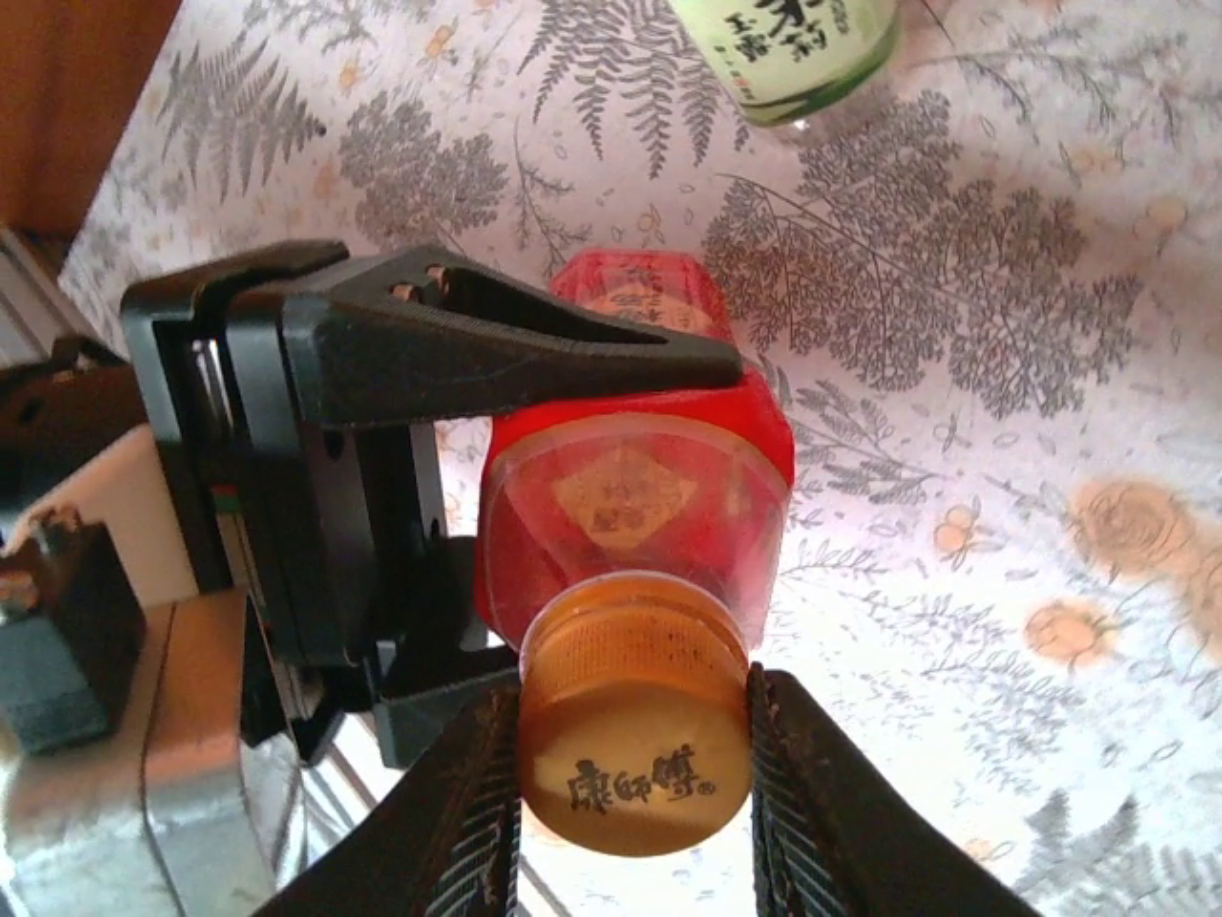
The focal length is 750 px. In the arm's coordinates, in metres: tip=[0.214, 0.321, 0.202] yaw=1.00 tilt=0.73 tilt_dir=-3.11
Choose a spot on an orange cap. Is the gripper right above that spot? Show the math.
Orange cap: at (629, 736)
Going straight down, the gripper lands at: (629, 714)
Gap right in the image: about 0.007 m
Gap up in the image: about 0.001 m
Image right, in the arm's axes = (cos(yaw), sin(yaw)) = (cos(1.00), sin(1.00)) = (0.540, 0.841)
Image up, in the arm's axes = (-sin(yaw), cos(yaw)) = (-0.841, 0.540)
Move = gap right * image right + gap up * image up = 0.007 * (0.540, 0.841) + 0.001 * (-0.841, 0.540) = (0.003, 0.006) m
Target = tip + move = (0.214, 0.321) + (0.003, 0.006) = (0.217, 0.327) m
Length of the move = sqrt(0.003^2 + 0.006^2) = 0.007 m
Lined up (within 0.02 m)? 0.007 < 0.02, so yes
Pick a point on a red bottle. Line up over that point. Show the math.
Red bottle: at (640, 449)
Going straight down, the gripper lands at: (629, 714)
Gap right in the image: about -0.006 m
Gap up in the image: about 0.037 m
Image right, in the arm's axes = (cos(yaw), sin(yaw)) = (cos(1.00), sin(1.00)) = (0.540, 0.841)
Image up, in the arm's axes = (-sin(yaw), cos(yaw)) = (-0.841, 0.540)
Move = gap right * image right + gap up * image up = -0.006 * (0.540, 0.841) + 0.037 * (-0.841, 0.540) = (-0.034, 0.015) m
Target = tip + move = (0.214, 0.321) + (-0.034, 0.015) = (0.180, 0.336) m
Length of the move = sqrt((-0.034)^2 + 0.015^2) = 0.037 m
Lined up to begin with (within 0.02 m)? 0.037 >= 0.02, so no
